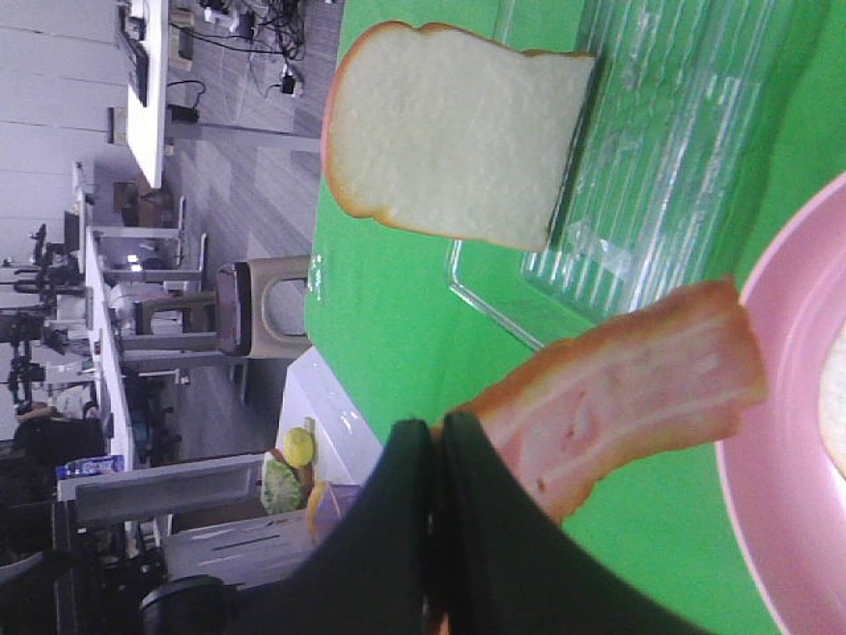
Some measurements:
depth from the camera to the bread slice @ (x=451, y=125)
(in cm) 32.7
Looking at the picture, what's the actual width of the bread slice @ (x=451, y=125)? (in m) 0.130
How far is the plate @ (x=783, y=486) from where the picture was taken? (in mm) 242
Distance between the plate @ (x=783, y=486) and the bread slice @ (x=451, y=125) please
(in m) 0.210
